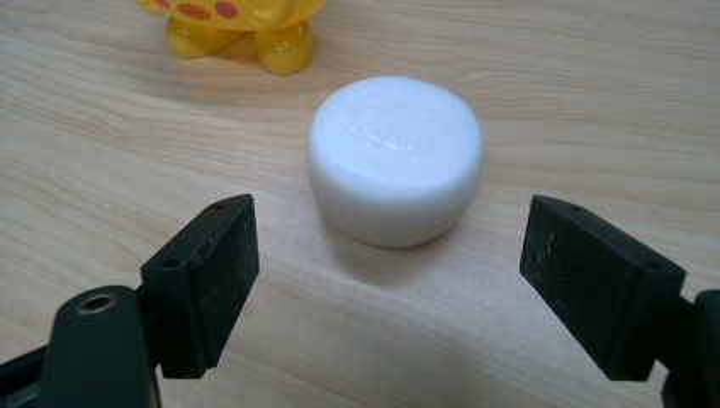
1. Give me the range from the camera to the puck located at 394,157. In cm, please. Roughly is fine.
12 centimeters
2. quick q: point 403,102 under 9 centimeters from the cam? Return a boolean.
False
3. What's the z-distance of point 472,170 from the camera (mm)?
124 millimeters
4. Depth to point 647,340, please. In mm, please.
66 millimeters
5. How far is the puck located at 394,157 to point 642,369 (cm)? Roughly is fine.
8 centimeters
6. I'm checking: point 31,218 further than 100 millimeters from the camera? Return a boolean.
True
